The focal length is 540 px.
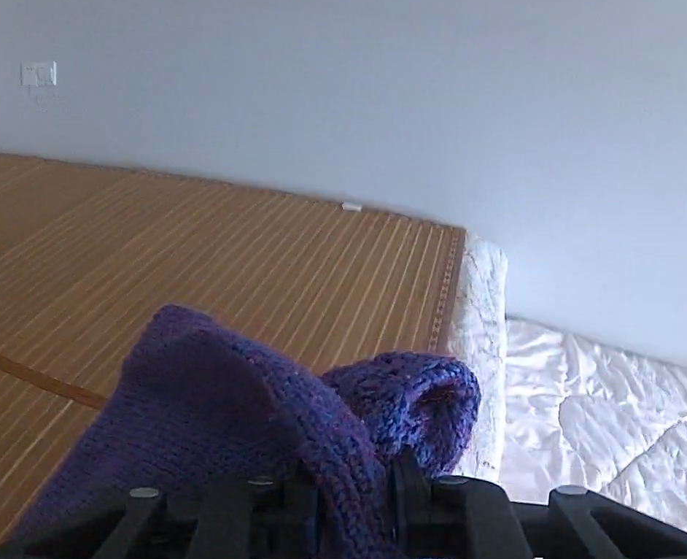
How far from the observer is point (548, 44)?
1.042m

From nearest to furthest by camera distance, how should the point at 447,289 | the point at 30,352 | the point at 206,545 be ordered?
the point at 206,545 < the point at 30,352 < the point at 447,289

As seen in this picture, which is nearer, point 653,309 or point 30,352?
point 30,352

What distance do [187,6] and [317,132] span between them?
0.487 m

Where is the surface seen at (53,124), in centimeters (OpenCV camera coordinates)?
(-91.3, -50.9, 151.4)

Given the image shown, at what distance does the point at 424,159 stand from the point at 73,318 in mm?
827

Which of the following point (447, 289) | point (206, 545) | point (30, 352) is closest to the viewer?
point (206, 545)

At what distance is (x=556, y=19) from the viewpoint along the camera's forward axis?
1012 mm

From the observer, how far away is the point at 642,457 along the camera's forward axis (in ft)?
3.156

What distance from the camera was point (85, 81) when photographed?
142.5 cm

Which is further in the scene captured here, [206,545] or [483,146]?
[483,146]

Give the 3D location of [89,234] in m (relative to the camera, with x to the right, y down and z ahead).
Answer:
(-0.567, -0.110, 1.133)

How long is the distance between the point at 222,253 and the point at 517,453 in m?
0.695

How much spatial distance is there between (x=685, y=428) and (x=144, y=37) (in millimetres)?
1676

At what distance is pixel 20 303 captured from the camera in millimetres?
882

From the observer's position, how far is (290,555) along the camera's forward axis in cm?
9.3

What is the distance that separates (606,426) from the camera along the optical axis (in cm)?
102.8

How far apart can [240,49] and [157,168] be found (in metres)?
0.427

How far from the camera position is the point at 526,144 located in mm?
1156

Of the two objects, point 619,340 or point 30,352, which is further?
point 619,340

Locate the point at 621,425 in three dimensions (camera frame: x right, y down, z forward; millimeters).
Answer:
(596, 301, 1033)

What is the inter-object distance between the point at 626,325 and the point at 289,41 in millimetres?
1075

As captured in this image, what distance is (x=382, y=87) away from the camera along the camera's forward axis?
3.941 ft
